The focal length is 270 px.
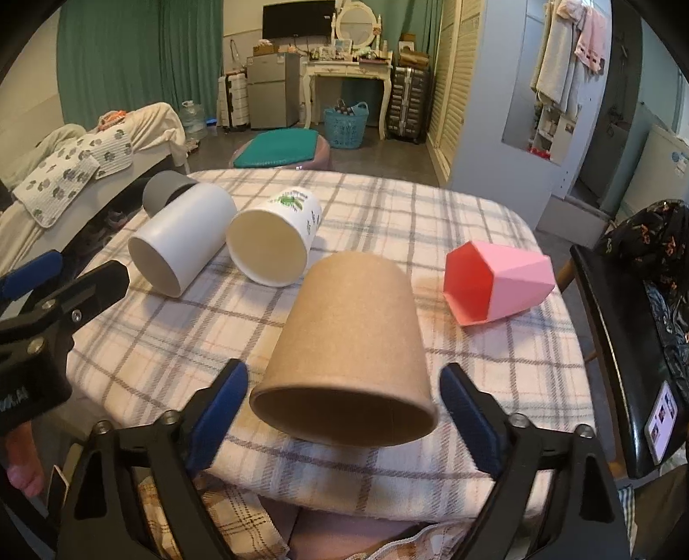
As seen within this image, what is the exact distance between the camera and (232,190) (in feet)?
1.154

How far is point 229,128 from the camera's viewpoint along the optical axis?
2342mm

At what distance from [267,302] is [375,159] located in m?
1.840

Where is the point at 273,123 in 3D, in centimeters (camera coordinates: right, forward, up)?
(-70.2, 226.6, 155.2)

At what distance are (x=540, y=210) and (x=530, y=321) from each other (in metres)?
1.433

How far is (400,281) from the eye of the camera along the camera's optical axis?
0.483 feet

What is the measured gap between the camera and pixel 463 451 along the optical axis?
0.134 meters

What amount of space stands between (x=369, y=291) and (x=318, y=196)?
0.795 feet

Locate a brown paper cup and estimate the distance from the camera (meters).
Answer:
[349, 349], 0.098 meters

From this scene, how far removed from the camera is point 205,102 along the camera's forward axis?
8.003 ft

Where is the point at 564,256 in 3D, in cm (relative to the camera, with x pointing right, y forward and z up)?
(128.0, 117.0, 15.0)

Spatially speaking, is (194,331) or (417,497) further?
(194,331)

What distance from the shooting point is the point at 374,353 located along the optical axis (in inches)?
3.86

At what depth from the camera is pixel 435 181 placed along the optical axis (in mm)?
1597

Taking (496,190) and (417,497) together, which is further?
(496,190)

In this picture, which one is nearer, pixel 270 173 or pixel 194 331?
pixel 194 331

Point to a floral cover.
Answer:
(648, 240)

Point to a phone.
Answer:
[660,420]

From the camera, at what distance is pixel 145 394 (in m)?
0.146

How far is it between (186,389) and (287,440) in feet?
0.271
